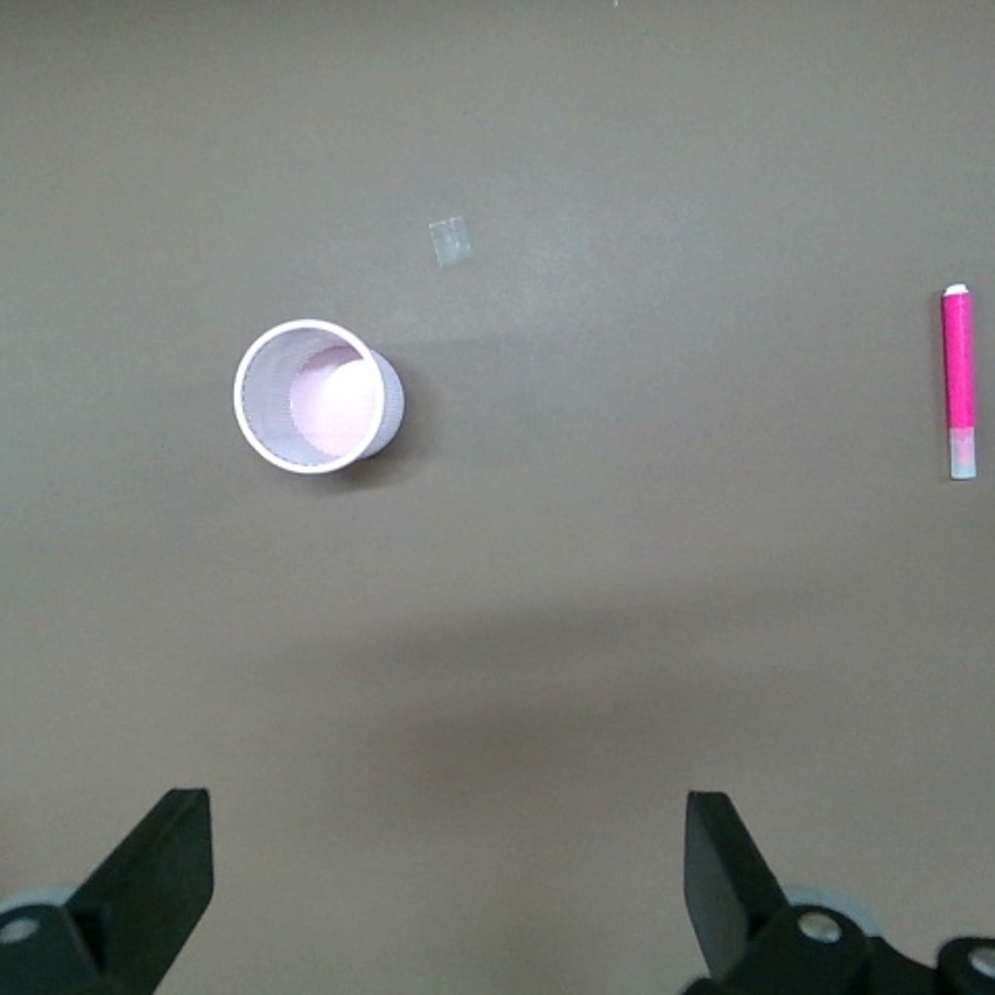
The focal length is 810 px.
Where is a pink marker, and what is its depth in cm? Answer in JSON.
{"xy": [958, 322], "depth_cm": 53.5}
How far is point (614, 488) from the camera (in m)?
0.567
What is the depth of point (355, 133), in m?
0.547
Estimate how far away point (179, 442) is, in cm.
57.5
